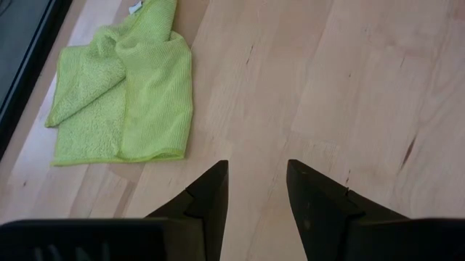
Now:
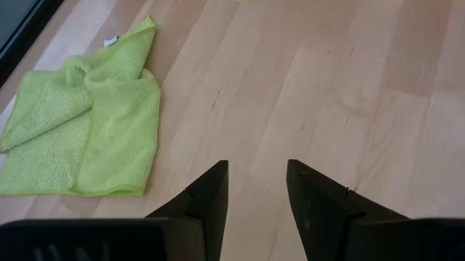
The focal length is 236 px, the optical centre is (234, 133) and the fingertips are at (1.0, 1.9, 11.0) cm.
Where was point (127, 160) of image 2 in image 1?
[165, 125]
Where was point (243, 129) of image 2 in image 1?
[282, 84]
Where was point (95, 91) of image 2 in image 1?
[127, 59]
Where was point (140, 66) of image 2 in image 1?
[168, 28]
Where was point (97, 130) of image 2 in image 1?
[133, 98]
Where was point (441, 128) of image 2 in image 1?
out of view
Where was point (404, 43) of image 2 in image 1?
out of view
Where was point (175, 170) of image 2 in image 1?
[213, 132]
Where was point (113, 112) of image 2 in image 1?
[147, 78]
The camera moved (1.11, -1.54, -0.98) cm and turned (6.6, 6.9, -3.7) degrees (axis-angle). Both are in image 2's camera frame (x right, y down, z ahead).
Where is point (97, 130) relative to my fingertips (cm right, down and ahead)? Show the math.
In image 1: (133, 98)
Lens distortion: small
Corrected for the turn = (133, 98) rotated by (-6.6, -6.9, 3.7) degrees = (101, 116)
Shift in y = 116 − 130 = -14 px
Pixels from centre = 116 − 133 = -17 px
Depth = (focal length × move down − pixels from centre × move ahead) ÷ shift = (236 × (-1.54) − (-17) × (-0.98)) ÷ (-14) = (-363.44 − 16.66) ÷ (-14) = -380.1 ÷ (-14) = 27.2 cm
Right of the camera ≈ -16.0 cm
Down from the camera ≈ -0.3 cm
Offset = (right, down, depth) − fingertips = (-16.0, -0.3, 27.2) − (1.0, 1.9, 11.0) = (-17.0, -2.2, 16.2) cm
Is that point where the fingertips would close? no
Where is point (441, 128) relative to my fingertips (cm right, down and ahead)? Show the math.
In image 1: out of view, so can't triangulate
Depth ≈ 21.9 cm
Right of the camera ≈ 19.5 cm
Down from the camera ≈ -0.4 cm
Offset = (right, down, depth) − fingertips = (19.5, -0.4, 21.9) − (1.0, 1.9, 11.0) = (18.5, -2.3, 10.9) cm
Is that point where the fingertips would close? no
